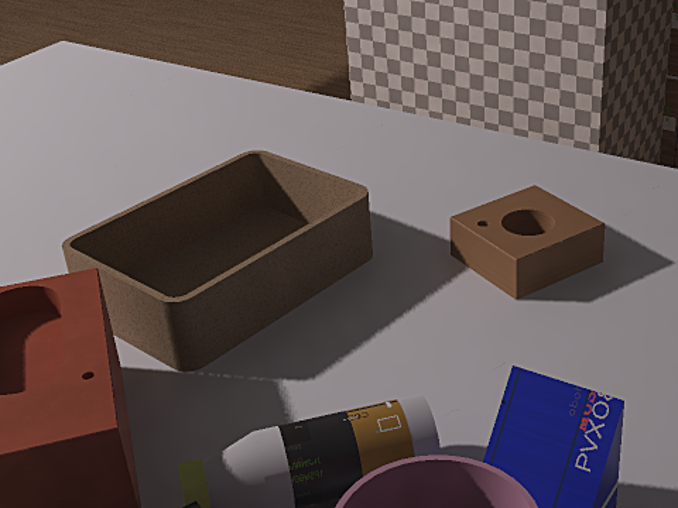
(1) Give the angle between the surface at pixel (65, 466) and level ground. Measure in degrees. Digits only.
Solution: 90
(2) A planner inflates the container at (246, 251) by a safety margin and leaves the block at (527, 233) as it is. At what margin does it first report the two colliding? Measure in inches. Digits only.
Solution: 2.4
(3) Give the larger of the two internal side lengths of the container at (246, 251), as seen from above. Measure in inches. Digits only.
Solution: 7.3
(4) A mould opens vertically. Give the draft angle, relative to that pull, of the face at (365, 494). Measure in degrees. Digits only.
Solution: 1
